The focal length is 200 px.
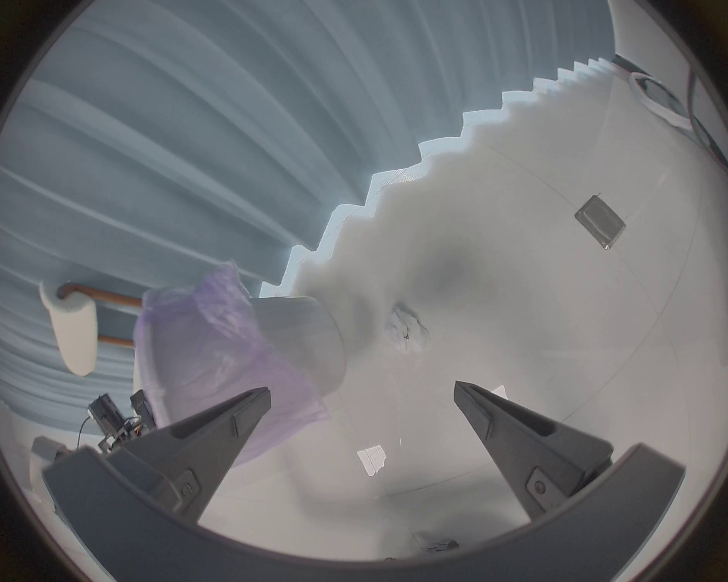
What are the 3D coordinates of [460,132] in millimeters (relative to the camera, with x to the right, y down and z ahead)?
(309, -509, 496)

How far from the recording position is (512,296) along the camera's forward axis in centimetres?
37.5

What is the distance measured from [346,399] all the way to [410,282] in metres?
0.37

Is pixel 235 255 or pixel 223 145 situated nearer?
pixel 223 145

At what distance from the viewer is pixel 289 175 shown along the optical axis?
0.49 m

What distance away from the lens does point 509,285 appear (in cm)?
38.2

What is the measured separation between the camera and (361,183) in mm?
585

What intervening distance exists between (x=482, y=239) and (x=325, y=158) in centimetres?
43.8

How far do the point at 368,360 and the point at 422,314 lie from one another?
190 mm

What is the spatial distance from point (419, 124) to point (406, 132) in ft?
0.25

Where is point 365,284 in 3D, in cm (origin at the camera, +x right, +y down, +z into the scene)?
(0.5, -1.8, 57.7)

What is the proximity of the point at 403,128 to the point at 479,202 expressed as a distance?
0.29 metres

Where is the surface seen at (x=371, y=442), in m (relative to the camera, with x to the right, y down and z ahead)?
(0.019, 0.408, 0.456)

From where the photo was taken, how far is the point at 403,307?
19.73 inches

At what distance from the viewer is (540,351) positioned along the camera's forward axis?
1.050 ft

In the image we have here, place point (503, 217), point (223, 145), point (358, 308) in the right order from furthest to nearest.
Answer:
point (358, 308) → point (503, 217) → point (223, 145)

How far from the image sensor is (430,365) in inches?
17.15

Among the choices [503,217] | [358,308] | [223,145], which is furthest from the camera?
[358,308]

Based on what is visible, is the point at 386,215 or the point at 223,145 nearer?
the point at 223,145

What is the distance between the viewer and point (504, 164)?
1.428 ft

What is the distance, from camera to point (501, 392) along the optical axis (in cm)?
34.2

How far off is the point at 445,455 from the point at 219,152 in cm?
86.1
